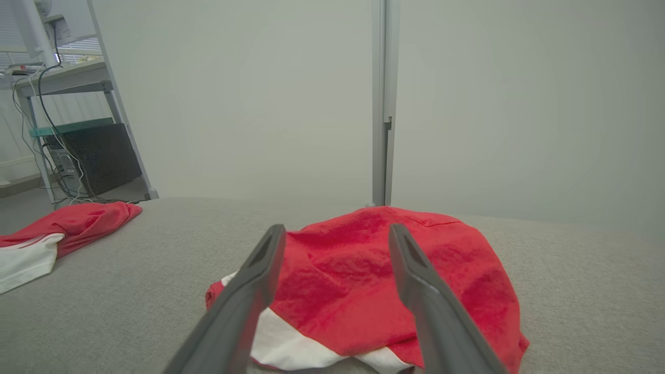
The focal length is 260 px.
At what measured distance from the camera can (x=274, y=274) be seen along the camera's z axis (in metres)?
0.091

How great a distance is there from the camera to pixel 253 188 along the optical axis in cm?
94.3

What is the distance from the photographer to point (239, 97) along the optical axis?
810 millimetres

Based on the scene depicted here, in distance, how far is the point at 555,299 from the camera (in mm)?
248

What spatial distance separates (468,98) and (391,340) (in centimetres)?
61.8

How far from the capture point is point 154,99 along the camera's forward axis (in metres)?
0.914

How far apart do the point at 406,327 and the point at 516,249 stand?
0.238m

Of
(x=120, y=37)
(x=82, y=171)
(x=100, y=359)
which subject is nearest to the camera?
(x=100, y=359)

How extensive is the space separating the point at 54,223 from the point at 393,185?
72.3 centimetres

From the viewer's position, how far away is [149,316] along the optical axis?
264mm

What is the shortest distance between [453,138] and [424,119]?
0.088 m

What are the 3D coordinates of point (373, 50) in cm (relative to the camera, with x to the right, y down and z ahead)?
(10.3, -40.2, 64.4)

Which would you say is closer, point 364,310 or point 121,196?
point 364,310

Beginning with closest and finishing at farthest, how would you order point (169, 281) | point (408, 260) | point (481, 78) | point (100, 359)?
point (408, 260), point (100, 359), point (169, 281), point (481, 78)

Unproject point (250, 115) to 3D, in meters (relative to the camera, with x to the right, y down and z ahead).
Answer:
(-0.265, -0.300, 0.825)

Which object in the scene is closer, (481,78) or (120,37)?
(481,78)

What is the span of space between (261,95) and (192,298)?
26.66 inches

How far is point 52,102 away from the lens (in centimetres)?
217.4

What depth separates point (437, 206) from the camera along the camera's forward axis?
734mm

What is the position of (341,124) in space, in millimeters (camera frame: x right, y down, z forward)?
(26, -245, 748)

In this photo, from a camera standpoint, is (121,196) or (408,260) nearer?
(408,260)

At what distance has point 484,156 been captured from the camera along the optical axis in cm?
64.3

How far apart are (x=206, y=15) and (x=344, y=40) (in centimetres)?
42.9
